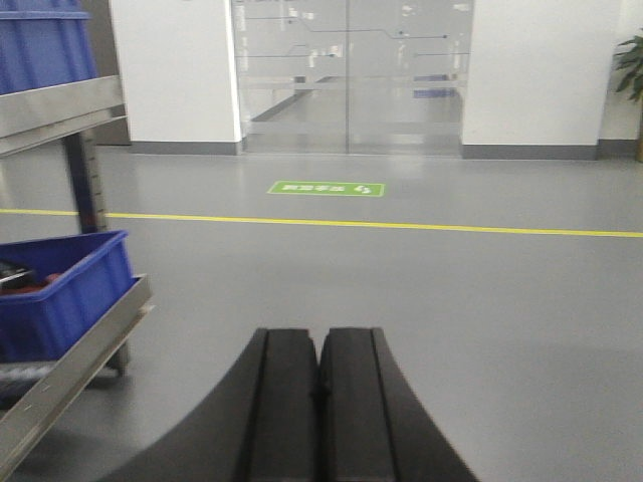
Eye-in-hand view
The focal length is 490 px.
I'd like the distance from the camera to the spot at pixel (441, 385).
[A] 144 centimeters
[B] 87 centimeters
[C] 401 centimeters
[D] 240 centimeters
[A] 144 centimeters
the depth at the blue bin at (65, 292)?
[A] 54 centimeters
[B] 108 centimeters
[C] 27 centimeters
[B] 108 centimeters
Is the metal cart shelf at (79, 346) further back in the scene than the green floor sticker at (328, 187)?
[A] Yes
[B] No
[B] No
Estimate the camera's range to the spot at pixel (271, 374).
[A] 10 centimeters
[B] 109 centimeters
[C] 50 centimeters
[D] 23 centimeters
[A] 10 centimeters
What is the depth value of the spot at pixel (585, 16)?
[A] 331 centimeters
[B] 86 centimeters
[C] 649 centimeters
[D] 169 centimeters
[A] 331 centimeters
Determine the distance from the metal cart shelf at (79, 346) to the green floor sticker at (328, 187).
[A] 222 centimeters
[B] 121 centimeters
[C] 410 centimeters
[A] 222 centimeters
